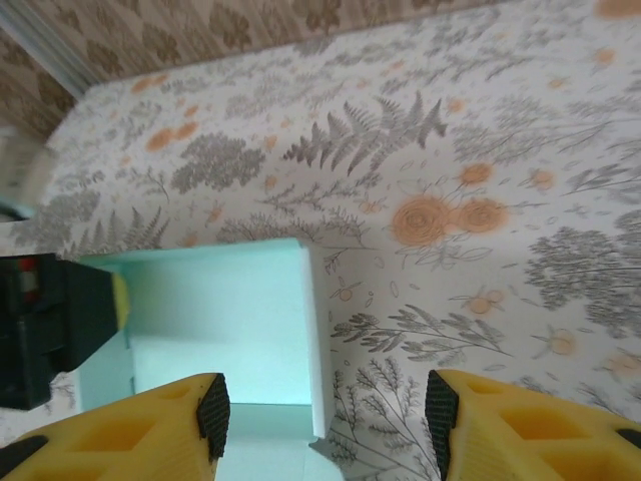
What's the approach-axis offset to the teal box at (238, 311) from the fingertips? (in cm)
13.5cm

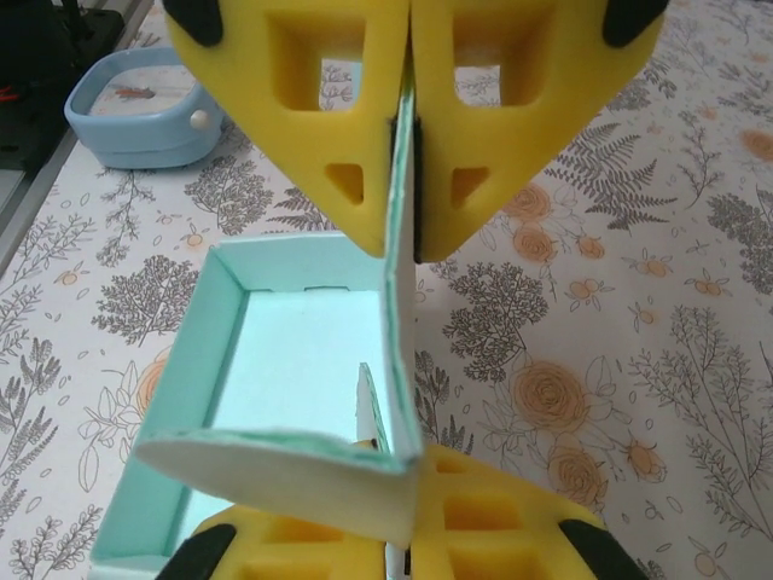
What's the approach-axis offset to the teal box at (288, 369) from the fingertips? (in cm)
13.1cm

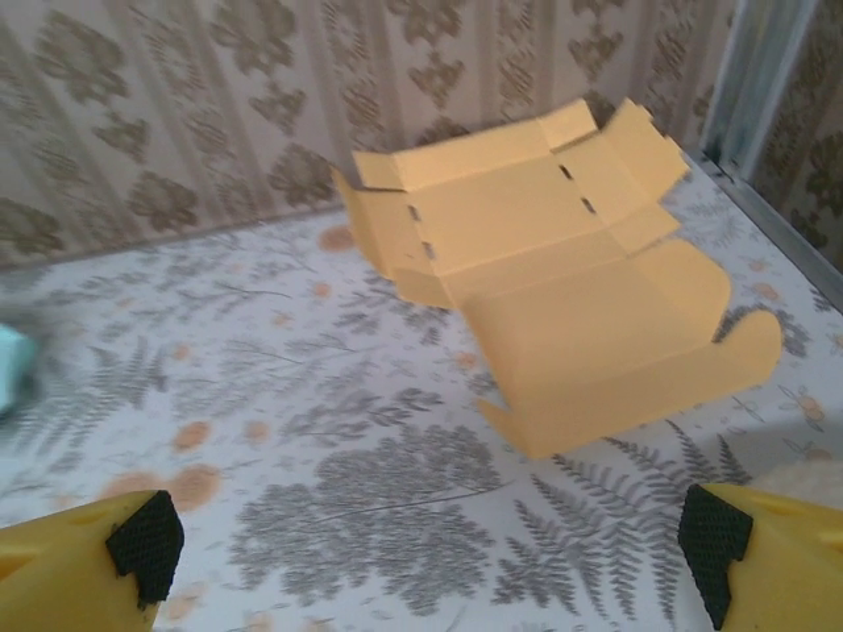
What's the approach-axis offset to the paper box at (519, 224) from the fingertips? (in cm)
36.0cm

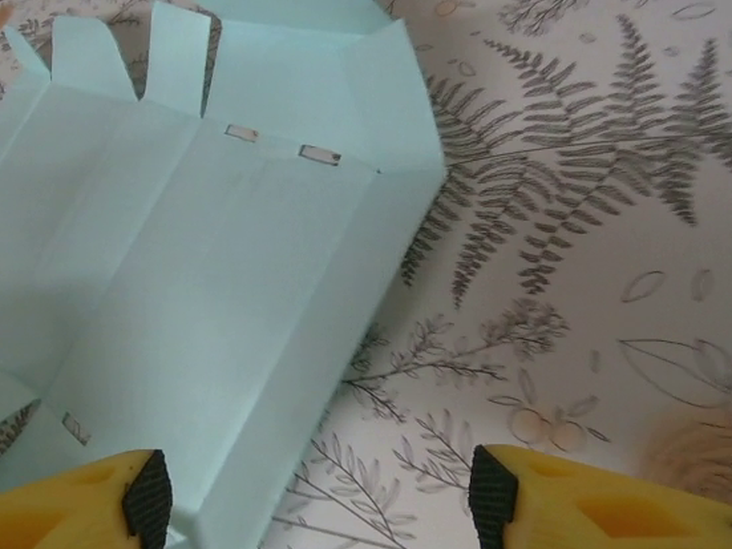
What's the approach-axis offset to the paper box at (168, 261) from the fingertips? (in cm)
13.8cm

